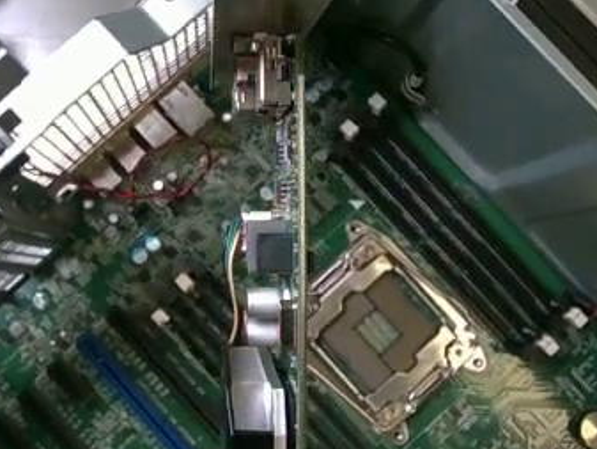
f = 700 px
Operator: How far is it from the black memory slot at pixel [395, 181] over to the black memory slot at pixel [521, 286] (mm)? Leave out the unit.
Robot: 85
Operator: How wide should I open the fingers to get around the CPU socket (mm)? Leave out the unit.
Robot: 83
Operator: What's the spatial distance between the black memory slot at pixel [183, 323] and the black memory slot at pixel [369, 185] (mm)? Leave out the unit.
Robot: 122
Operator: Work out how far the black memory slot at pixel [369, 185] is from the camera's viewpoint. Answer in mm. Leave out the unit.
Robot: 368
